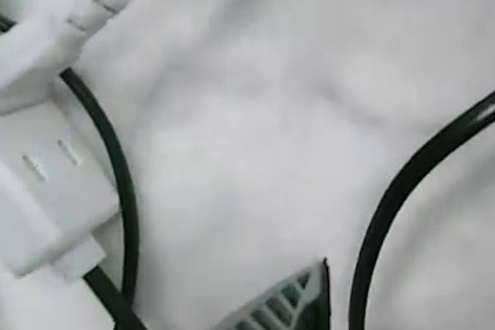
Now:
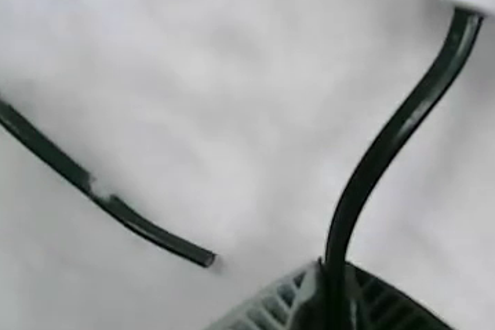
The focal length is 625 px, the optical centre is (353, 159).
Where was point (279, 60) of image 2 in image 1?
out of view
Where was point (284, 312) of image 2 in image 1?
on the gripper
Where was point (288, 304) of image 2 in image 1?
on the gripper
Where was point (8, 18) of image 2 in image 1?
out of view
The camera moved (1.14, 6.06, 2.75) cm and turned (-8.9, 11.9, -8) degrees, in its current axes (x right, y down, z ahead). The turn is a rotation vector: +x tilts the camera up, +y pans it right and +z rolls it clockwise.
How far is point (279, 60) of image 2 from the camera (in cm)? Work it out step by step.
Same point in image 1: out of view, so can't triangulate
Depth by eye ~ 12.6 cm
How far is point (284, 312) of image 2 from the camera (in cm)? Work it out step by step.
Same point in image 1: it moves with the camera, so can't triangulate
Depth by eye ~ 11.1 cm
